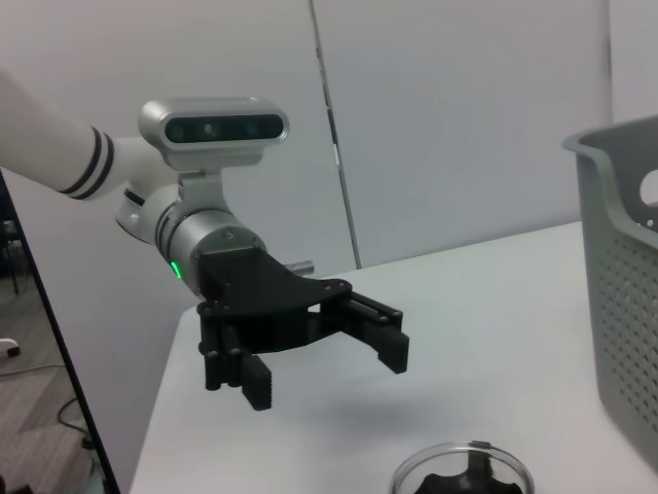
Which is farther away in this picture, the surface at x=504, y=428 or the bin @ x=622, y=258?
The surface at x=504, y=428.
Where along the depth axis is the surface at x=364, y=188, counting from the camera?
About 80.1 cm.
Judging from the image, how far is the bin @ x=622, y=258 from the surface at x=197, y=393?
About 39.4 cm.
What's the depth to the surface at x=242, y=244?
About 43.5 cm.
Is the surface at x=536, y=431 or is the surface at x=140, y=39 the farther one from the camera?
The surface at x=140, y=39.
